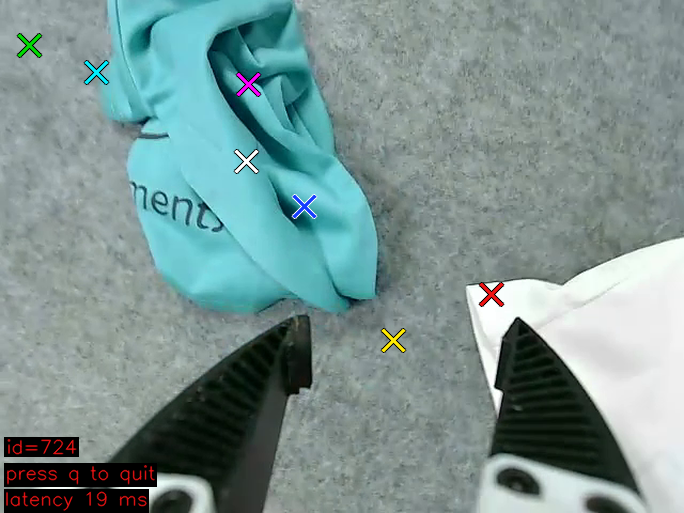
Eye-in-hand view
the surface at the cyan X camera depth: 302 millimetres
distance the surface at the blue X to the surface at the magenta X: 73 millimetres
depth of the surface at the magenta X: 264 millimetres
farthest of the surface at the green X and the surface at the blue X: The surface at the green X
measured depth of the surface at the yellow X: 274 millimetres
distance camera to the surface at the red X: 263 millimetres
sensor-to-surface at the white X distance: 246 millimetres
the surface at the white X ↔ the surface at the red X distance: 147 millimetres
